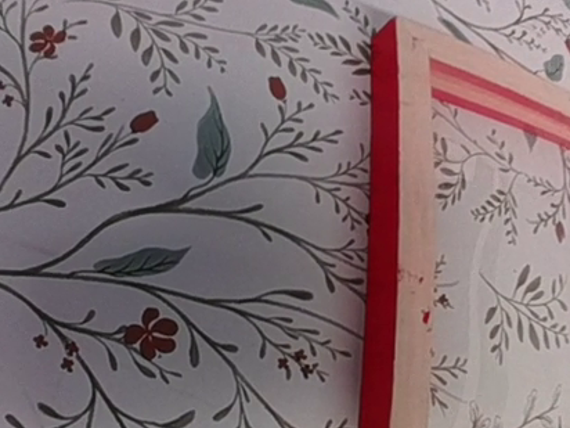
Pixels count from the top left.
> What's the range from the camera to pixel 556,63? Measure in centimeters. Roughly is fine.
I'd estimate 24 cm.
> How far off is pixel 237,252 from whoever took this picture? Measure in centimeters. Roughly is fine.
15 cm or so.
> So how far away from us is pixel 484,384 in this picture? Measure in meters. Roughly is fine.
Looks like 0.17 m.
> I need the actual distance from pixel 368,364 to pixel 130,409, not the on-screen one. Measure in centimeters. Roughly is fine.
About 8 cm, straight-line.
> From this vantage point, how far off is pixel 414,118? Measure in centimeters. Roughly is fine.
The depth is 16 cm.
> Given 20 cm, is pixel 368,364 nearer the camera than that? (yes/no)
yes
